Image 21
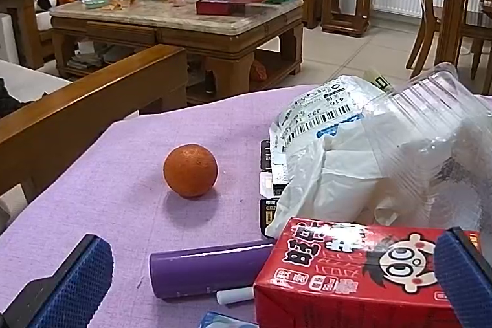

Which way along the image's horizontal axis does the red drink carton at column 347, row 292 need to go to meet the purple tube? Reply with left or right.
Left
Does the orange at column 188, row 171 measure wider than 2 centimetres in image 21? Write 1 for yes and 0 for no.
1
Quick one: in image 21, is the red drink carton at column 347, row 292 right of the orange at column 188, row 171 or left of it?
Right
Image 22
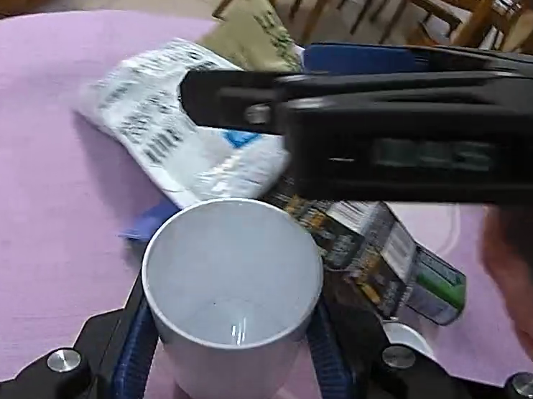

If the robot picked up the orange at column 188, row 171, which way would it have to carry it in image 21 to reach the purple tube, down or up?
Down
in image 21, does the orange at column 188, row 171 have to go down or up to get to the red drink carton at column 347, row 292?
Down
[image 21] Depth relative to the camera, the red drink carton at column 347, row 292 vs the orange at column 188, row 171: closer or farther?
Closer
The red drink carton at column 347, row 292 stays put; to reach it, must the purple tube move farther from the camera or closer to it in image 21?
Closer
